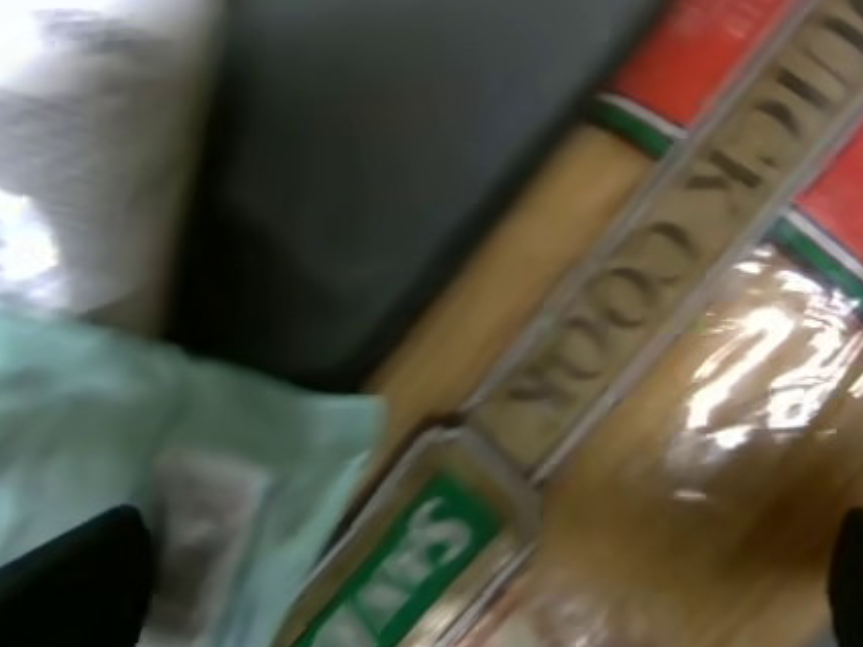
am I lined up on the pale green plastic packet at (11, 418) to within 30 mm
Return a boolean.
false

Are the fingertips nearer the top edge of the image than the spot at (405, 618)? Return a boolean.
True.

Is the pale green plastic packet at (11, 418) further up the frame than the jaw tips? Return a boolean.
True.

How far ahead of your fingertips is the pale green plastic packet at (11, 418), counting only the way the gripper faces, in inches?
It's 0.5 in.

